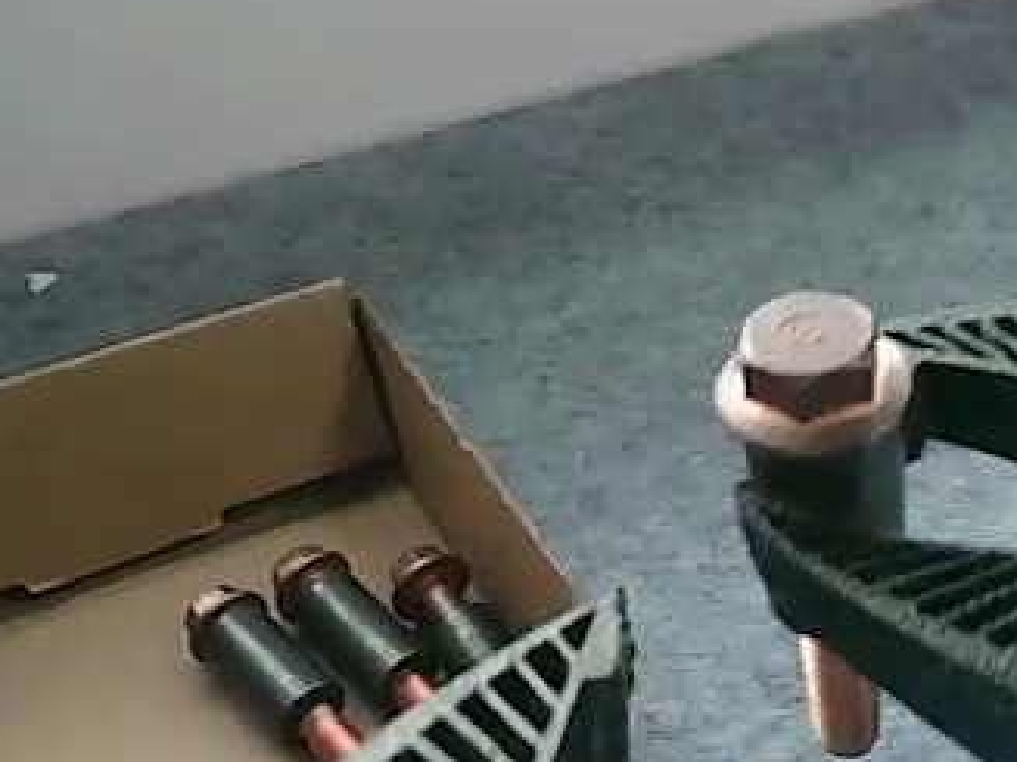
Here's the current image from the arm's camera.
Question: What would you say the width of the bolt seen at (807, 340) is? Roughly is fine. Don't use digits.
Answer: Fourteen millimetres

